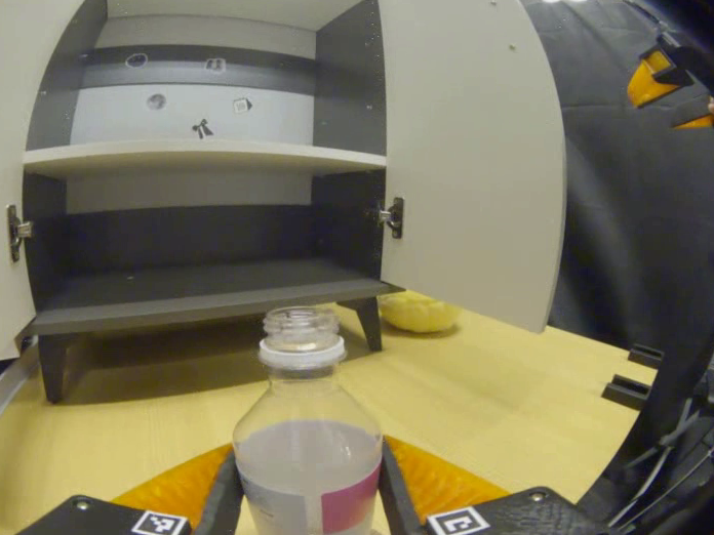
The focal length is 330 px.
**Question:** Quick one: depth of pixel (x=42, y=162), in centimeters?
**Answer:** 21.0 cm.

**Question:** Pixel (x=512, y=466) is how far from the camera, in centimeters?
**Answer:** 27.8 cm.

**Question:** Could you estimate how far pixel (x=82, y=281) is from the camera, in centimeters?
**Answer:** 40.5 cm.

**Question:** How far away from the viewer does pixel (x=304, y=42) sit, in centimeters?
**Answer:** 59.8 cm.

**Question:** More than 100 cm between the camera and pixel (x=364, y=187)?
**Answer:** No.

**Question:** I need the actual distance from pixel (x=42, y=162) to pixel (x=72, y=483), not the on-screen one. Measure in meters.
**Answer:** 0.395 m.

